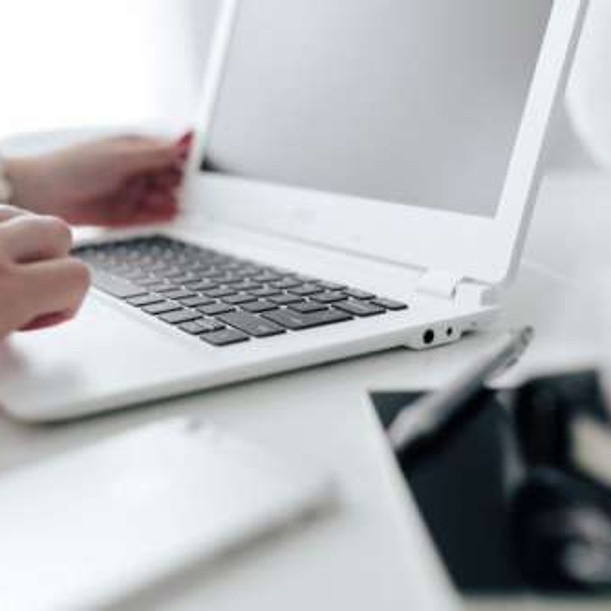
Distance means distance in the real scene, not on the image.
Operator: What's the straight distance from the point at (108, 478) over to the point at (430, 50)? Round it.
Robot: 43cm
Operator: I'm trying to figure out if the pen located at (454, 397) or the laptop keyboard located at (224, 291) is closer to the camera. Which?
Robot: the pen
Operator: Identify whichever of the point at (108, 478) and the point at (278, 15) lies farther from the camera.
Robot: the point at (278, 15)
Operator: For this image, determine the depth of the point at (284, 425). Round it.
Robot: 62cm
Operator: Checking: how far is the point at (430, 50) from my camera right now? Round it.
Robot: 85cm
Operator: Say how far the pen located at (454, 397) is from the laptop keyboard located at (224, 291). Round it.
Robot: 23cm
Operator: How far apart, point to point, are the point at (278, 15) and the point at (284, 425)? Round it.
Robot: 50cm
